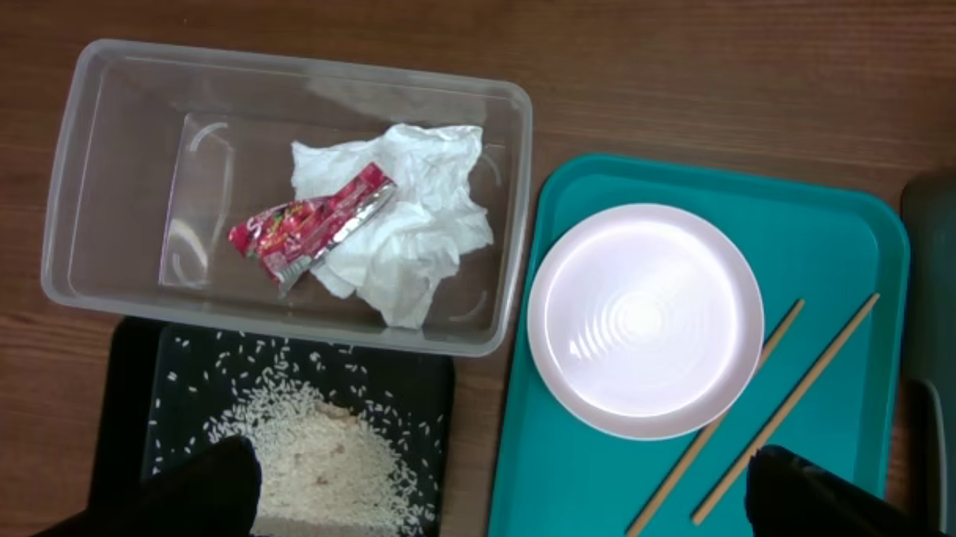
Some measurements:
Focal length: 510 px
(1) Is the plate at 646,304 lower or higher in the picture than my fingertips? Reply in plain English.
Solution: The plate at 646,304 is higher in the picture.
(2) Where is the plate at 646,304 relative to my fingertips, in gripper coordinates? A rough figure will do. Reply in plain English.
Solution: Measured from the fingertips in the tool frame, the plate at 646,304 lies 12 centimetres to the right, 13 centimetres down and 30 centimetres forward.
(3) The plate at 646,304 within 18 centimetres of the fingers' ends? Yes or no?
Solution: No.
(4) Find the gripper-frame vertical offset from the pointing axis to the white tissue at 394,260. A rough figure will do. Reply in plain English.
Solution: Shift 9 centimetres down.
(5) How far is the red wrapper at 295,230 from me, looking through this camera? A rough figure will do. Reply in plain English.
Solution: Its depth is about 40 centimetres.
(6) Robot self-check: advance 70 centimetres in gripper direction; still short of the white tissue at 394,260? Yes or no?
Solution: No.
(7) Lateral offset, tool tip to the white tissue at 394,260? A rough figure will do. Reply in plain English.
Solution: Approximately 9 centimetres to the left.
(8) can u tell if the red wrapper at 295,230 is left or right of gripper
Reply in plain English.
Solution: left
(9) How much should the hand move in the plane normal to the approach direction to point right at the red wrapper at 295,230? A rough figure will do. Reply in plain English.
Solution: Move 17 centimetres to the left and 7 centimetres down.
